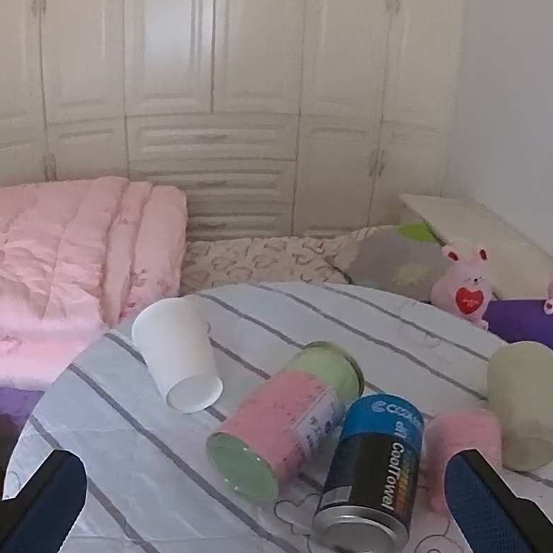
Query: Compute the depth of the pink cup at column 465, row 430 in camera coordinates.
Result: 29.5 centimeters
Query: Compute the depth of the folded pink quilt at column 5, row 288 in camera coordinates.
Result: 81.5 centimeters
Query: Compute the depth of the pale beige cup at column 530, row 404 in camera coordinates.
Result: 31.1 centimeters
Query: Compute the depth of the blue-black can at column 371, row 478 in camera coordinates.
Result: 25.5 centimeters
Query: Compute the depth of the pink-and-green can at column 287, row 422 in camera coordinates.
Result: 29.4 centimeters
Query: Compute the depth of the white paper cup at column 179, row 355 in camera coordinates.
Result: 35.9 centimeters
